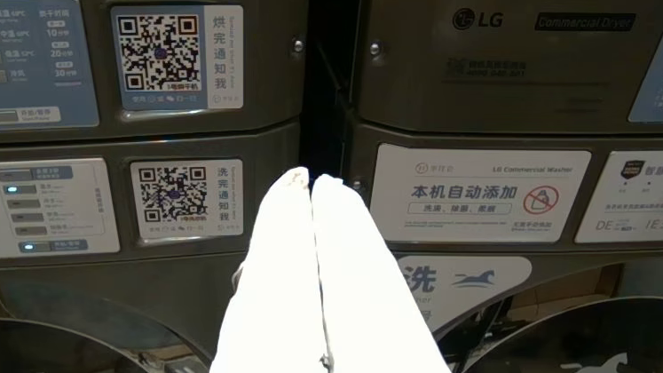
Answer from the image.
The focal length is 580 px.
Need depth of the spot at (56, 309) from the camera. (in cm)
58.9 centimetres
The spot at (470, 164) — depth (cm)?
56.2 centimetres
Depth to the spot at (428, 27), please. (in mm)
485 millimetres
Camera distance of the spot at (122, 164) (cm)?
50.1 centimetres
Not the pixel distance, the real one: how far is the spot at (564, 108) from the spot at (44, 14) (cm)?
43.2 centimetres
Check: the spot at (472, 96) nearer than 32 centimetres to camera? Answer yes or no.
No
